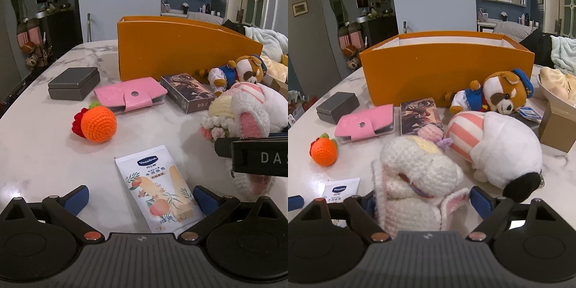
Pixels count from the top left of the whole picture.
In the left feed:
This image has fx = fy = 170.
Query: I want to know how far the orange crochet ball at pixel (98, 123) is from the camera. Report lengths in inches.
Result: Approx. 6.7in
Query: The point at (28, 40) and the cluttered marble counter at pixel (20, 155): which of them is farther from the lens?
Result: The point at (28, 40)
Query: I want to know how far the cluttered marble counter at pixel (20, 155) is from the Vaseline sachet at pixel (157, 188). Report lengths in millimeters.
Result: Approx. 187mm
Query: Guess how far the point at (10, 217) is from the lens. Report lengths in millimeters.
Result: Approx. 62mm
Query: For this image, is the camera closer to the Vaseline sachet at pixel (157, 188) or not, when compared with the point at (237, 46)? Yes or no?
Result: Yes
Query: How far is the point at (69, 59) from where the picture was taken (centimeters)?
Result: Approx. 43.5cm
